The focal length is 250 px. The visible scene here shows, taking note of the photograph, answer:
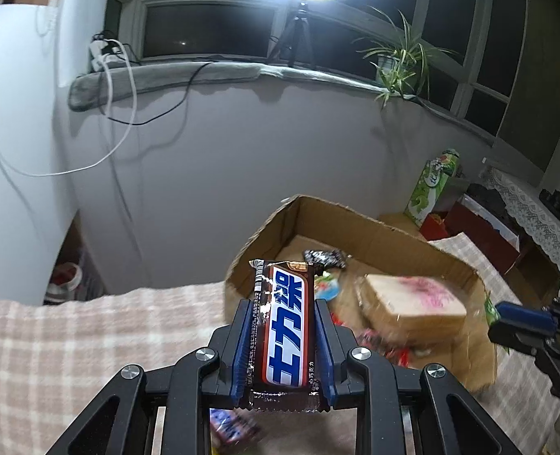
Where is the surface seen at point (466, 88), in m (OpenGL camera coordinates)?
(1.503, 1.166, -1.381)

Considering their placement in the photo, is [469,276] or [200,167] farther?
[200,167]

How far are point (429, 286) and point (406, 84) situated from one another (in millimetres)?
515

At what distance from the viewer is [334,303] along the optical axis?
24.7 centimetres

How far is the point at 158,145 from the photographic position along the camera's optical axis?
49.2 cm

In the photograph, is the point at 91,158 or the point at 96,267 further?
the point at 96,267

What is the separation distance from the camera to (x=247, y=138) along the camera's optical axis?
1.813 feet

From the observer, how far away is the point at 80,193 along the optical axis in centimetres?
47.3

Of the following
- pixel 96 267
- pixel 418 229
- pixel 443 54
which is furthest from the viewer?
pixel 443 54

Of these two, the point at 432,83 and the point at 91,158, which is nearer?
the point at 91,158

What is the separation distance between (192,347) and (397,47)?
0.792 meters

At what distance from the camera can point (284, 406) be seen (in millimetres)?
73

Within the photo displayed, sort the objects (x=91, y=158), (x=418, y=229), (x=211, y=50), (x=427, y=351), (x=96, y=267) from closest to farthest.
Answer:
(x=427, y=351), (x=91, y=158), (x=96, y=267), (x=418, y=229), (x=211, y=50)

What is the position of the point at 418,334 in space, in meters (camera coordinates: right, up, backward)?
(0.124, -0.094, -0.184)

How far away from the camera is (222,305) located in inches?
9.13

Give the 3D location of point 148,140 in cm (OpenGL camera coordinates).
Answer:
(-28.7, 19.4, -47.5)

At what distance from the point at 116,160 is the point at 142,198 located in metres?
0.120

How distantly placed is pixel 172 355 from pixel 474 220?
0.862 metres

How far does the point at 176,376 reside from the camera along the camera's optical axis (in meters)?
0.062

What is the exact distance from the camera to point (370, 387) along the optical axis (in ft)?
0.191

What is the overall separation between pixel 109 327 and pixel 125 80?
45.6 centimetres

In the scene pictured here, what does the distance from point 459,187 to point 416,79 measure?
0.451 meters

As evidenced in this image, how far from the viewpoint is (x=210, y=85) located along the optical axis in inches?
17.71
